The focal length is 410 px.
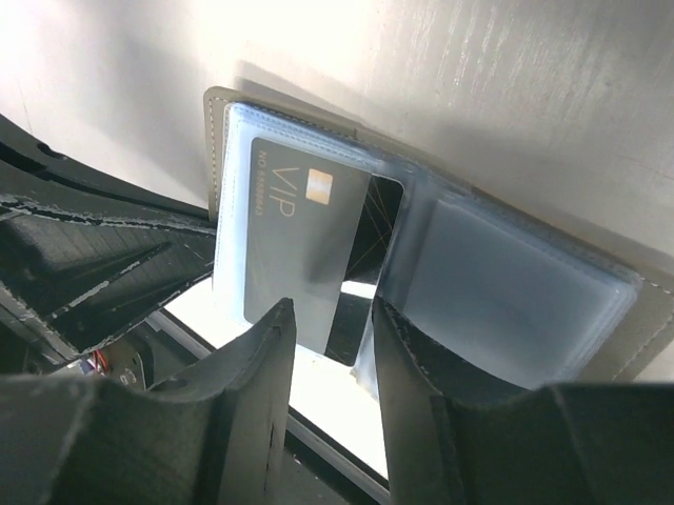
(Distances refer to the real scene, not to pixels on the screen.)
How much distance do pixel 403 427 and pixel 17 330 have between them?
13.9 cm

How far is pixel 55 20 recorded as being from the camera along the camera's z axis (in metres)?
0.222

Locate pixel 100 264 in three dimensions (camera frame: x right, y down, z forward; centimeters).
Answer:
(-8.8, 0.6, 15.9)

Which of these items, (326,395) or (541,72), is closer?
(541,72)

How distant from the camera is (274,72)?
159 mm

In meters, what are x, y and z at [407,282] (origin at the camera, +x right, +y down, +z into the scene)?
(0.026, 0.011, 0.144)

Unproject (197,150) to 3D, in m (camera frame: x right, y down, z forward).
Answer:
(-0.063, -0.047, 0.199)

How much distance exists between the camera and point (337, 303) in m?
0.164

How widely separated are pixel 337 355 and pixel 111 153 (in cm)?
17.6

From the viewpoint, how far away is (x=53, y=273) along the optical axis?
151mm

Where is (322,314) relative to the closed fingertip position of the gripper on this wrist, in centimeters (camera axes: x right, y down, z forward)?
(-0.2, 0.9, 2.0)

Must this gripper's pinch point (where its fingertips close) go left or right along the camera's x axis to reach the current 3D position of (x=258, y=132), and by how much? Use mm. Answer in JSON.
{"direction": "left", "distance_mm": 24}

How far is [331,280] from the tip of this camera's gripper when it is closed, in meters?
0.013

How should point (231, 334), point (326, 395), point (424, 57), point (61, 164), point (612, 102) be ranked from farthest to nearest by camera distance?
point (231, 334) → point (326, 395) → point (61, 164) → point (424, 57) → point (612, 102)

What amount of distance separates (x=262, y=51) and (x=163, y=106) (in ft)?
0.226

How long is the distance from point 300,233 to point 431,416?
0.342 feet

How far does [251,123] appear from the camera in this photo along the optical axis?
5.78 inches

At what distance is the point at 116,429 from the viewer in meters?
0.037

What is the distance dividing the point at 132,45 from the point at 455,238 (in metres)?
0.174

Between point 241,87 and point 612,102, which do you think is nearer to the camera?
point 612,102

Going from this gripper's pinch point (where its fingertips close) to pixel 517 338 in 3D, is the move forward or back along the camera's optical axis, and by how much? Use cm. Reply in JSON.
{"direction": "back", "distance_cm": 2.4}

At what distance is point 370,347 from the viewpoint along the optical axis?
0.166m

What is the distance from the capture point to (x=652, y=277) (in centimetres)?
10.9

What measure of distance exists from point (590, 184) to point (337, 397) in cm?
14.9

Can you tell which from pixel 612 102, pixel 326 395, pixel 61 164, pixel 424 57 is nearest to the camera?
pixel 612 102

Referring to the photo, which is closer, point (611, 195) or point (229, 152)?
point (611, 195)

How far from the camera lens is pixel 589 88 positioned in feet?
0.341
